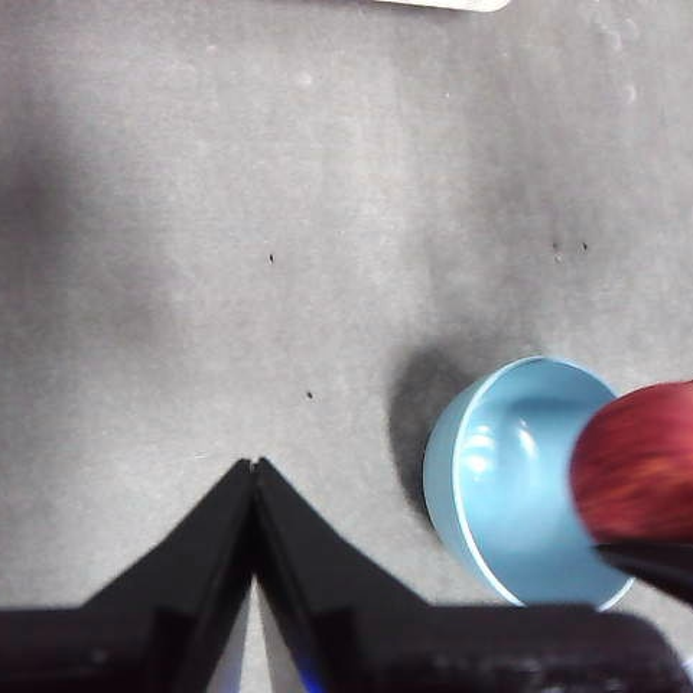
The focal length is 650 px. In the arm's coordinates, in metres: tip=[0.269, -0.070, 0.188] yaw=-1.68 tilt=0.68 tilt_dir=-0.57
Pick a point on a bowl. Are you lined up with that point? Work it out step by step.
Bowl: at (508, 484)
Spot straight below the gripper: (117, 508)
Error right in the image ≈ 0.212 m
Error up in the image ≈ 0.011 m
Image right, in the arm's axes = (cos(yaw), sin(yaw)) = (cos(-1.68), sin(-1.68)) = (-0.109, -0.994)
Image up, in the arm's axes = (-sin(yaw), cos(yaw)) = (0.994, -0.109)
Move = error right * image right + error up * image up = 0.212 * (-0.109, -0.994) + 0.011 * (0.994, -0.109) = (-0.012, -0.212) m
Goal = tip + move = (0.269, -0.070) + (-0.012, -0.212) = (0.257, -0.282) m
Distance to move = sqrt((-0.012)^2 + (-0.212)^2) = 0.212 m
Lined up (within 0.02 m)? 0.212 >= 0.02, so no
